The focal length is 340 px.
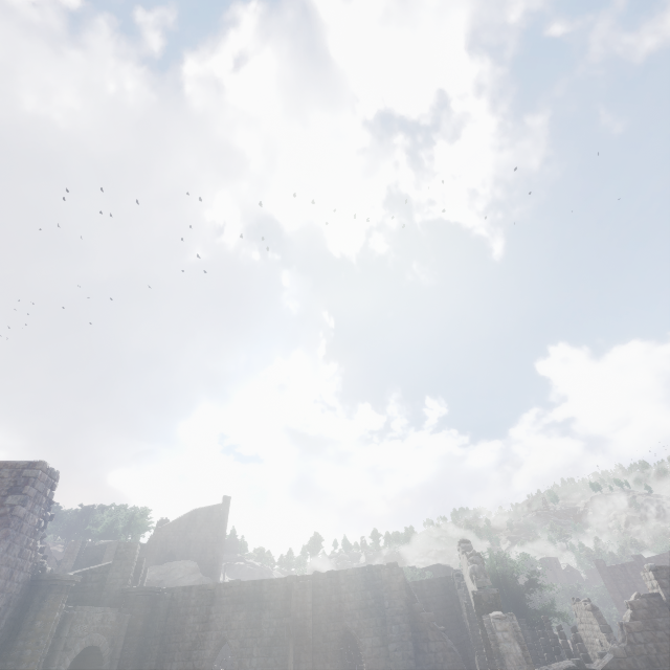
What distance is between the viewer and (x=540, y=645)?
108 feet

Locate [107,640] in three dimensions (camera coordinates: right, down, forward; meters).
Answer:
(-12.80, 17.15, 18.83)

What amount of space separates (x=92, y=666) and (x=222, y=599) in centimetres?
690

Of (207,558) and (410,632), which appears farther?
(207,558)

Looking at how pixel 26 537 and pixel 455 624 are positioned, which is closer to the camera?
pixel 26 537

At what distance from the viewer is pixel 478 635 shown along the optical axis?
48.3 ft

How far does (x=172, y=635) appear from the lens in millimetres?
20734

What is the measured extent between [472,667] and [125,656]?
74.2 feet

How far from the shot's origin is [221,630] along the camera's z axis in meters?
20.3

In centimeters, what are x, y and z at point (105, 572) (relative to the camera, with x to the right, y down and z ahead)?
(-1520, 1568, 2216)

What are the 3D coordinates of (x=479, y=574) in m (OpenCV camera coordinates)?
(5.72, 9.43, 13.21)

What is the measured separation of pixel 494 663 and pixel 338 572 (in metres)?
10.6

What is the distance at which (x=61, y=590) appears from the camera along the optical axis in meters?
16.4

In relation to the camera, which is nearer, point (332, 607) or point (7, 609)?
point (7, 609)

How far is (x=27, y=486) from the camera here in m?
15.4

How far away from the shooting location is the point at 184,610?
2144 centimetres

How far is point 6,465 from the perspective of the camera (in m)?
15.9

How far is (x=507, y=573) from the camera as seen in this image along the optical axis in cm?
4278

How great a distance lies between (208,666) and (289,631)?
5.71 m

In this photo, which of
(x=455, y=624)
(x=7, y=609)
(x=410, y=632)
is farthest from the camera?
(x=455, y=624)

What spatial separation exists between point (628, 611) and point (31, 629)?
28.9 metres

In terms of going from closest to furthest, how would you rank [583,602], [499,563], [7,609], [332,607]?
1. [7,609]
2. [332,607]
3. [583,602]
4. [499,563]

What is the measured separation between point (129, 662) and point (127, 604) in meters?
2.84
